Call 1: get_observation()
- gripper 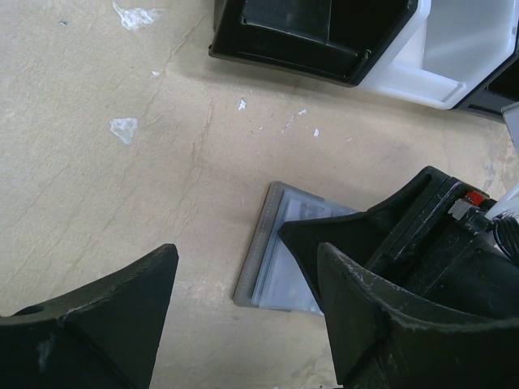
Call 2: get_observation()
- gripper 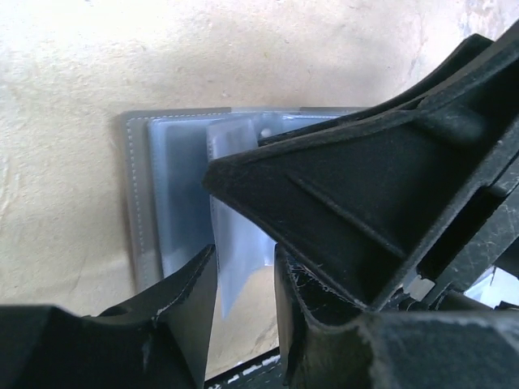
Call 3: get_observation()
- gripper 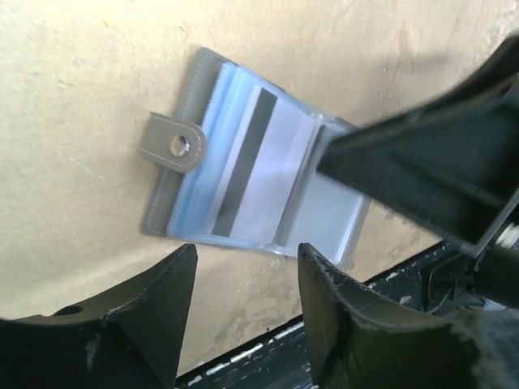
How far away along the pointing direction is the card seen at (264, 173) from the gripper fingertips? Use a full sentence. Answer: The approach-axis offset between the TCP and the card seen at (264, 173) is 54mm.
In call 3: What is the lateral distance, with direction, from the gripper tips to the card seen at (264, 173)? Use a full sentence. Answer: For the fingers to line up with the card seen at (264, 173), the hand should shift 9mm to the right.
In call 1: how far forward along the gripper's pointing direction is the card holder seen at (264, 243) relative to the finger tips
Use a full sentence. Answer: Counting only the direction the gripper points, the card holder seen at (264, 243) is ahead of the jaw tips by 60mm.
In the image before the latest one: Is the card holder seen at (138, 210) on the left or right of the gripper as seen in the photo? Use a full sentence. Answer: The card holder seen at (138, 210) is positioned to the gripper's left.
